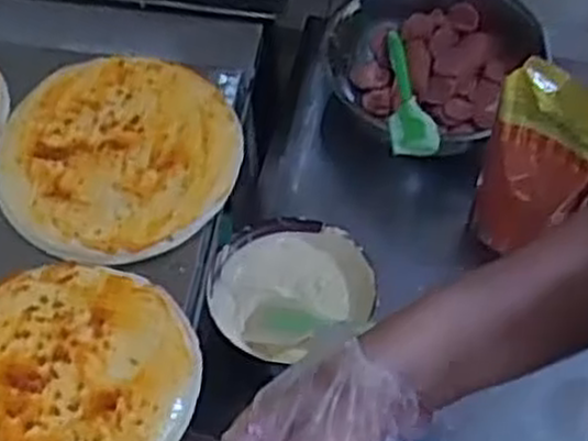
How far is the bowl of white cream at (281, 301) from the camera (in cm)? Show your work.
Edge pixels: (206, 293), (377, 293)
Real size: about 17.1 cm
Size in pixels = 377 - 206 = 171 px
Focal length: about 870 px
Distance = focal length * real size / size in pixels = 870 * 17.1 / 171 = 87.0 cm
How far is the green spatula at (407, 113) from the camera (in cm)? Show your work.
Edge pixels: (397, 31), (400, 155)
Real size: about 14.6 cm
Size in pixels = sqrt((400 - 397)^2 + (155 - 31)^2) = 124 px
Distance = focal length * real size / size in pixels = 870 * 14.6 / 124 = 102.4 cm
